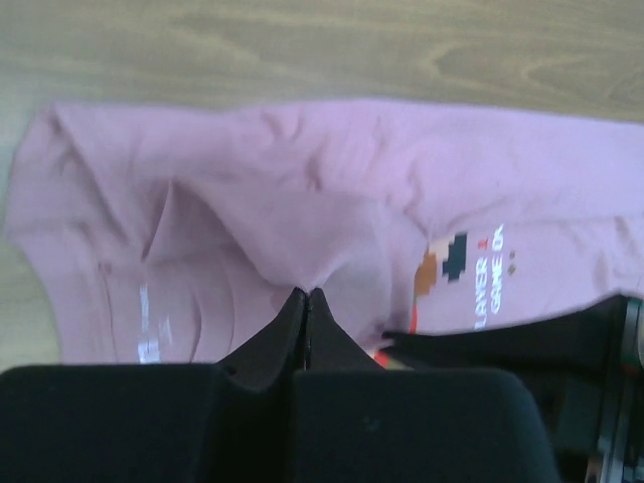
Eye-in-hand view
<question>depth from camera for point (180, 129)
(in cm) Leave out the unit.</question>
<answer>22</answer>
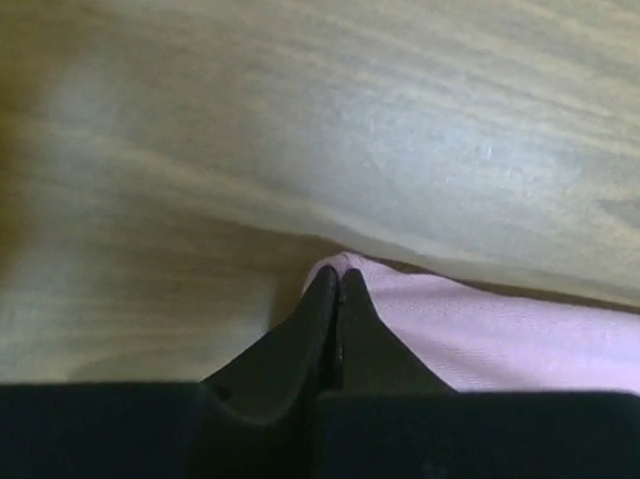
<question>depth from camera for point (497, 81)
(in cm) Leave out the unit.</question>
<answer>16</answer>
